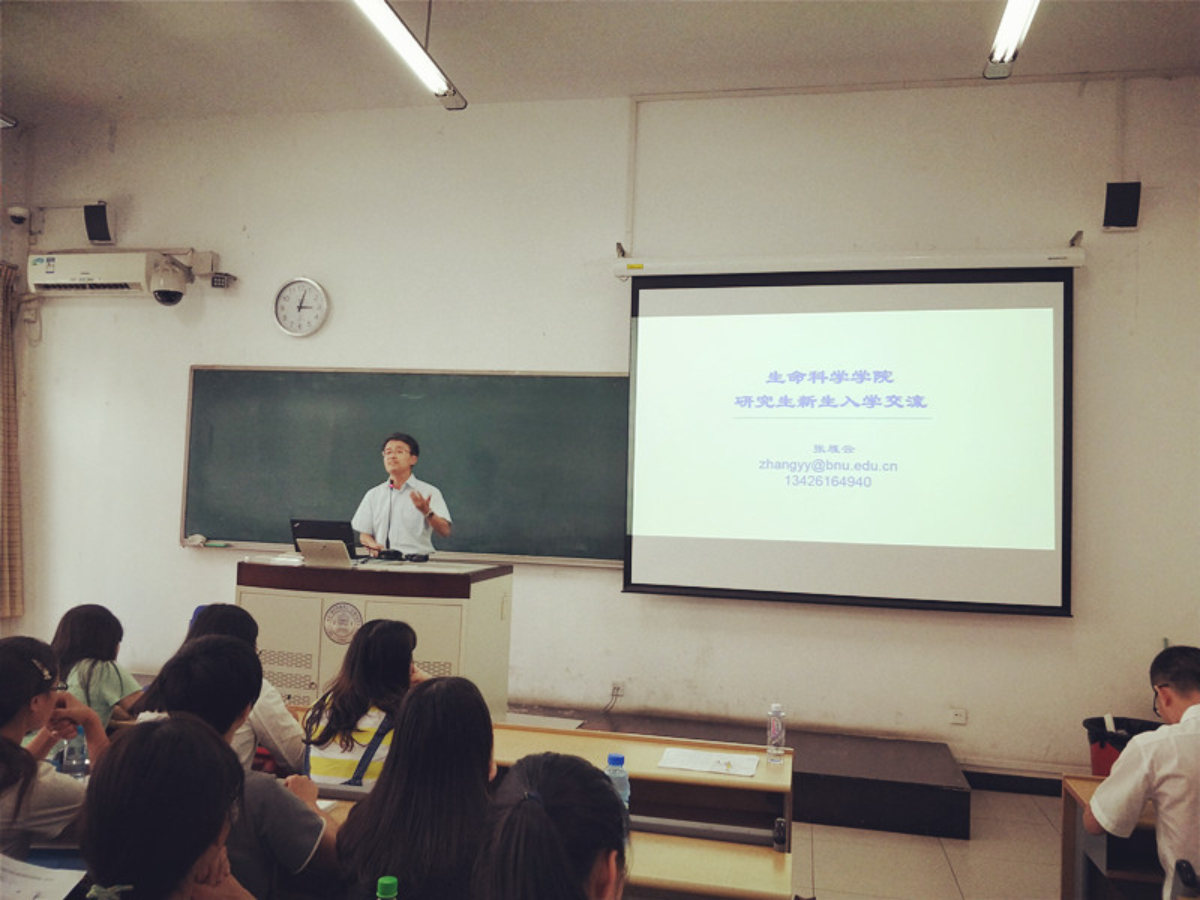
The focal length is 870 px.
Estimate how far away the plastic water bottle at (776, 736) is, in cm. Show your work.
Opposite edges: (775, 703), (775, 763)
Actual size: about 21.8 cm
Size in pixels = 763 - 703 = 60 px
Distance from the camera = focal length * actual size / size in pixels = 870 * 21.8 / 60 = 316.1 cm
